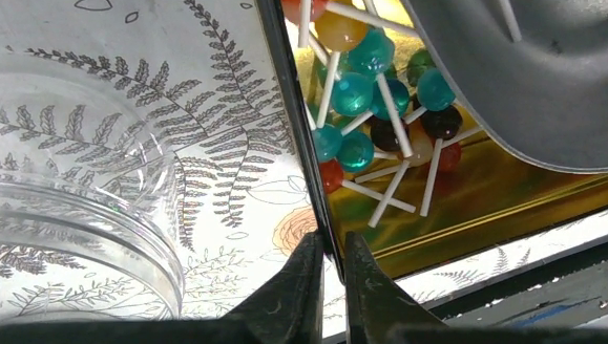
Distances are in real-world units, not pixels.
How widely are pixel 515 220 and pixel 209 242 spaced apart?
12.7 centimetres

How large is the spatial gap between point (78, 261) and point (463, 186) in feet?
0.518

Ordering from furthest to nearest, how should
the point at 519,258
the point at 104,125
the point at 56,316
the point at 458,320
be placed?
the point at 458,320, the point at 519,258, the point at 56,316, the point at 104,125

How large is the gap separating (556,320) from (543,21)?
0.343 m

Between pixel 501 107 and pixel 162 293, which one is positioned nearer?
pixel 501 107

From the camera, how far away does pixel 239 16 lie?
0.442 feet

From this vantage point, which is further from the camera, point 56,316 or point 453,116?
point 56,316

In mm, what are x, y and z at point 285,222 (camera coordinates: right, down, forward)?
(-8, 23, 203)

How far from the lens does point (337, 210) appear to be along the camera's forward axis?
171 millimetres

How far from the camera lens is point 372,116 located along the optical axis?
15.5cm

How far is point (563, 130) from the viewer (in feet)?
0.408

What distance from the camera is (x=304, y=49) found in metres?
0.137

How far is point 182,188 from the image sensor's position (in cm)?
17.5

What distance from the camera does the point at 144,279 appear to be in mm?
207

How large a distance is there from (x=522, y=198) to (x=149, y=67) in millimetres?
141

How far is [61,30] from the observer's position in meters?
0.127

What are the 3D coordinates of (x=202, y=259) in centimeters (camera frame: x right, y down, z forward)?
(-4.5, 4.0, 20.7)

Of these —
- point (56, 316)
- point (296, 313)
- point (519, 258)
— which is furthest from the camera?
point (519, 258)

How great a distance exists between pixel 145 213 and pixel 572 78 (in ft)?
0.518

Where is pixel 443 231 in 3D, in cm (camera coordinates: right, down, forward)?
(5.3, 2.2, 16.6)

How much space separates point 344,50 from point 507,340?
11.2 centimetres

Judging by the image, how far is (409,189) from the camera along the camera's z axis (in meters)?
0.171
